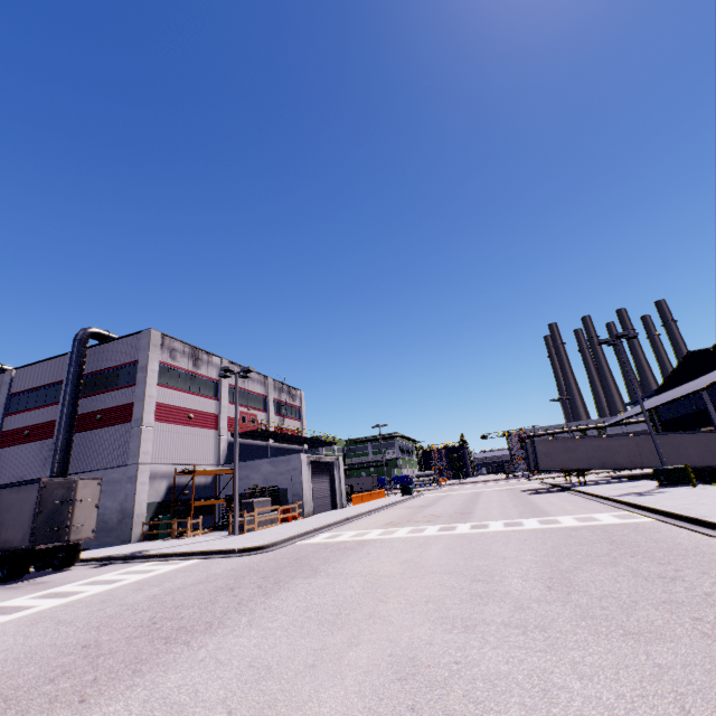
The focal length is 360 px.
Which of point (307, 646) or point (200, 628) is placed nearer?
point (307, 646)

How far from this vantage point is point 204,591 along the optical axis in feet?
32.0

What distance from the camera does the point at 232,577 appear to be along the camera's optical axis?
1104 cm

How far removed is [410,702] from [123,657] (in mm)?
5075

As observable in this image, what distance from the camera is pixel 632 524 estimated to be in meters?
12.5

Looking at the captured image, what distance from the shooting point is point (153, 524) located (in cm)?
2370

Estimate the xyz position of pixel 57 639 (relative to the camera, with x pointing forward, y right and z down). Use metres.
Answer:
(7.21, -6.05, 5.67)

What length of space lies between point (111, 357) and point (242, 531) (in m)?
18.0

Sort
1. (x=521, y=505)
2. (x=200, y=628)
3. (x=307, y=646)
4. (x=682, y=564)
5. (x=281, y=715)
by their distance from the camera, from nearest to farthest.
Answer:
(x=281, y=715) → (x=307, y=646) → (x=200, y=628) → (x=682, y=564) → (x=521, y=505)

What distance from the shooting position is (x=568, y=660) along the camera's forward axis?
14.4ft

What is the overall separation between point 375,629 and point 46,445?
3317 centimetres

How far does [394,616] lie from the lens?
6.42 metres

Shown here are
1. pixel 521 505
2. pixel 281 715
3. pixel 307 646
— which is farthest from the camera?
pixel 521 505

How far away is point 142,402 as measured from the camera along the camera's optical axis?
25.6 m

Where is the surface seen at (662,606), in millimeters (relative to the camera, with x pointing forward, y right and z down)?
(5609, 4777, 3900)

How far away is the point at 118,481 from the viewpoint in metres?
24.6

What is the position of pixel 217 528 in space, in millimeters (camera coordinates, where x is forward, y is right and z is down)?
(27281, -10699, 13001)

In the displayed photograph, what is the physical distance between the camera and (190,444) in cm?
2903

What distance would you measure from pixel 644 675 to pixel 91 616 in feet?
35.7

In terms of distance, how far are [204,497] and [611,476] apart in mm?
42674

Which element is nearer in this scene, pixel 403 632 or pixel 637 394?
pixel 403 632

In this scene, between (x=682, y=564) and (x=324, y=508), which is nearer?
(x=682, y=564)

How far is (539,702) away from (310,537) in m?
16.3
